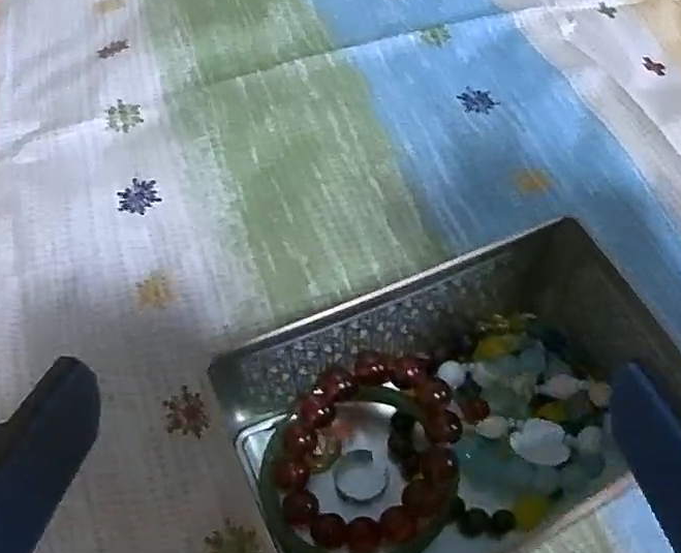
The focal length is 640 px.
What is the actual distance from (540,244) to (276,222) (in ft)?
0.427

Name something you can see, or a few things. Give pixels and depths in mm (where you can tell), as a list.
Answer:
- dark red beaded bracelet [333,526]
- rectangular silver metal tray [426,294]: 217 mm

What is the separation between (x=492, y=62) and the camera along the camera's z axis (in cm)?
36.1

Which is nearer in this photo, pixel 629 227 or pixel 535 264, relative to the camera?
pixel 535 264

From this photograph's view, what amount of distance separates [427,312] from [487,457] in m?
0.065

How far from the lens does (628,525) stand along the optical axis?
22.0cm

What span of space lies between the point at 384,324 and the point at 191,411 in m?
0.090

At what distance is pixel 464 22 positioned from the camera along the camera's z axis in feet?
1.246

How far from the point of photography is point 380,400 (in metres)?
0.241

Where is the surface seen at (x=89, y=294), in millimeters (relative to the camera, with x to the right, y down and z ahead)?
(-114, 10, 275)

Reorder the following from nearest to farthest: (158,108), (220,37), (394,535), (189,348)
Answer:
(394,535) → (189,348) → (158,108) → (220,37)

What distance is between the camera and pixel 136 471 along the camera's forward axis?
23.3 cm

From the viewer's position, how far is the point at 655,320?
195mm

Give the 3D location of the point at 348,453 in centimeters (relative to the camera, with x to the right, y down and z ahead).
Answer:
(0.3, 6.9, 24.0)

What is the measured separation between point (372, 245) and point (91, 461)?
15.8 cm

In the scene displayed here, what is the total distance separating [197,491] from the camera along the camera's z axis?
0.231 meters

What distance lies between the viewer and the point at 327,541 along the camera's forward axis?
0.219 meters

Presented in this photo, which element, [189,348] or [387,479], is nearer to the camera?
[387,479]
